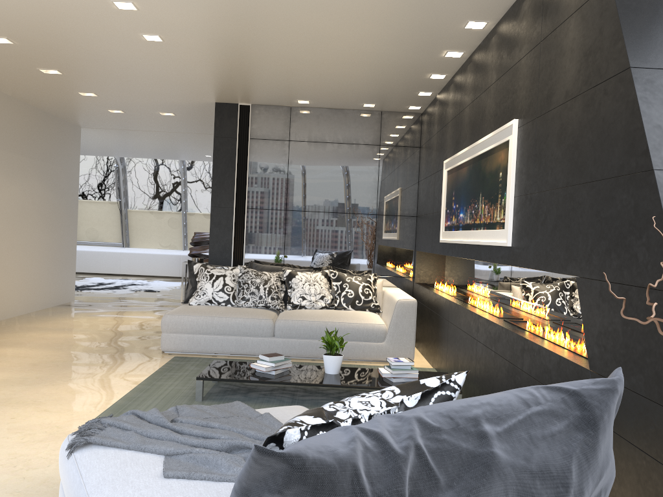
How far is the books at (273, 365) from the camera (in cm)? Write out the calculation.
Edges: (250, 364), (291, 364)
Actual span ≈ 32.9 cm
Apparent span = 291 − 250 = 41 px
Focal length ≈ 570 px
Depth = focal length × actual span ÷ apparent span = 570 × 32.9 ÷ 41 = 457.4 cm
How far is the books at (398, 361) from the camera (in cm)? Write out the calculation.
Edges: (387, 361), (413, 361)
Actual span ≈ 20.9 cm
Apparent span = 413 − 387 = 26 px
Depth = focal length × actual span ÷ apparent span = 570 × 20.9 ÷ 26 = 458.2 cm
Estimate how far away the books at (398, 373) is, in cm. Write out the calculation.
Edges: (378, 372), (418, 378)
Actual span ≈ 31.4 cm
Apparent span = √((418 − 378)² + (378 − 372)²) = 40 px
Depth = focal length × actual span ÷ apparent span = 570 × 31.4 ÷ 40 = 447.4 cm
